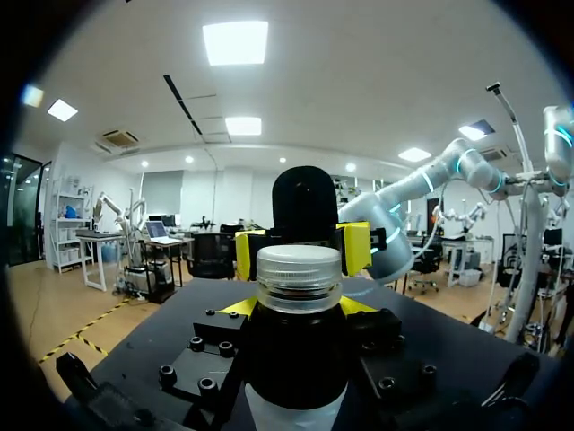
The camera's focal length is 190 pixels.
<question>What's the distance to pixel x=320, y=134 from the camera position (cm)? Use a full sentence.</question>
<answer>The depth at pixel x=320, y=134 is 295 cm.</answer>
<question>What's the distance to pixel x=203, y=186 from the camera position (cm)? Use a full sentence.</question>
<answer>The depth at pixel x=203, y=186 is 432 cm.</answer>
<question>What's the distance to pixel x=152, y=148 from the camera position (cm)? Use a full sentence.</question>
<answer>The depth at pixel x=152, y=148 is 288 cm.</answer>
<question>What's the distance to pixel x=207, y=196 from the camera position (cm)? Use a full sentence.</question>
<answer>The depth at pixel x=207, y=196 is 433 cm.</answer>
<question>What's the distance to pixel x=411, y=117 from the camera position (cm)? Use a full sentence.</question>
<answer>The depth at pixel x=411, y=117 is 203 cm.</answer>
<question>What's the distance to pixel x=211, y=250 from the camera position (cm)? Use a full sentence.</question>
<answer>The depth at pixel x=211, y=250 is 189 cm.</answer>
